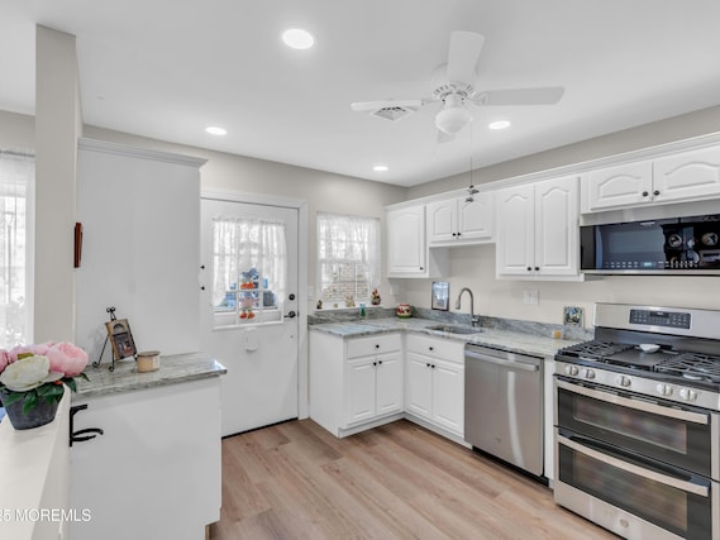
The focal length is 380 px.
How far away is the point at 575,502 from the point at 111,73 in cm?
361

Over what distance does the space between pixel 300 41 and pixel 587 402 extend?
2.51 m

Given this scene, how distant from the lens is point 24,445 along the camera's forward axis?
1.07 metres

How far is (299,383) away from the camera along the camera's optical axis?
12.3 ft

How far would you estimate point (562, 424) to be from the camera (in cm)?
236

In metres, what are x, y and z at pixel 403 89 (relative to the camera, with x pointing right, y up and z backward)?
(0.25, 1.05, -2.21)

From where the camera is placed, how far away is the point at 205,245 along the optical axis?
3297 millimetres

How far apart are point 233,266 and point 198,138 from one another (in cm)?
109

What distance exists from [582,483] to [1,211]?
3.98 meters

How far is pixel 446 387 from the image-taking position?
10.6 feet

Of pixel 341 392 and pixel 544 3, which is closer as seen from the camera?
pixel 544 3

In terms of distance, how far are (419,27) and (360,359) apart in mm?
2539

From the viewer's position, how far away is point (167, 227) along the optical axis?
2367 millimetres

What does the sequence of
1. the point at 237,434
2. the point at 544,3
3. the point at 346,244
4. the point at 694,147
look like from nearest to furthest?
the point at 544,3
the point at 694,147
the point at 237,434
the point at 346,244

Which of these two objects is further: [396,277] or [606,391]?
[396,277]

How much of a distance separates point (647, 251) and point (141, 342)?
313 cm

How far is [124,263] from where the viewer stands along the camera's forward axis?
7.35ft

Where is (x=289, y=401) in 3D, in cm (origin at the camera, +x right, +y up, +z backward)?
(-68, -127, -370)

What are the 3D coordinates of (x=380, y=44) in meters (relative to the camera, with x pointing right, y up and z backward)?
(0.10, 1.05, -1.79)

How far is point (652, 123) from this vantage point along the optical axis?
102 inches

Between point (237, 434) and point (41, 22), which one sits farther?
point (237, 434)

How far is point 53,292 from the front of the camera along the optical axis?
1744 mm

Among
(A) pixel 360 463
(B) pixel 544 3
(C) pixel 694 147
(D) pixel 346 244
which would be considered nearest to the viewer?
(B) pixel 544 3
